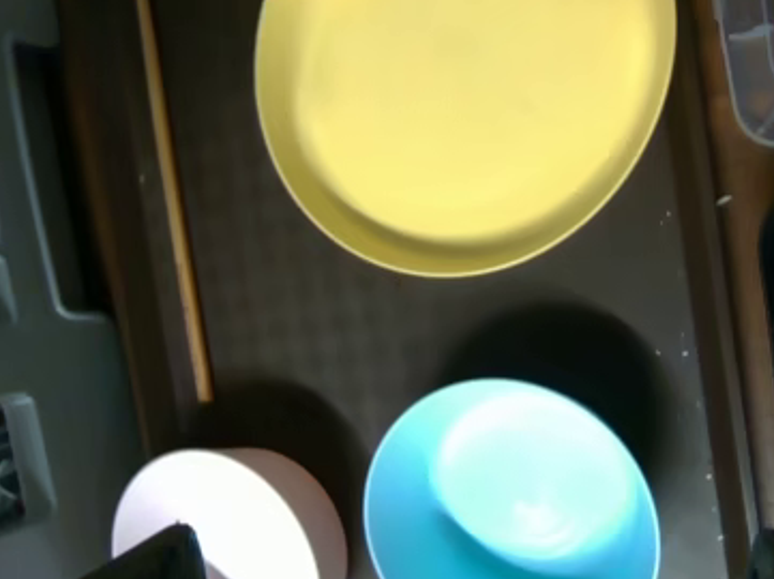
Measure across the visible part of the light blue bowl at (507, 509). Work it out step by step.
Physical size: about 11.9 cm
Opposite edges: (365, 528), (657, 528)
Apparent size = 657 - 365 = 292 px
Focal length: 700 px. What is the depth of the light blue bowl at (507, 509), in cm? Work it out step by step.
Distance = focal length * physical size / apparent size = 700 * 11.9 / 292 = 28.5 cm
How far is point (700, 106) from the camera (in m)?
0.273
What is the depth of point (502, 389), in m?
0.285
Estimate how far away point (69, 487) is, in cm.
35.2
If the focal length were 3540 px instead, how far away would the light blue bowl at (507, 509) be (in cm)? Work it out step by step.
Distance = focal length * physical size / apparent size = 3540 * 11.9 / 292 = 144.3 cm
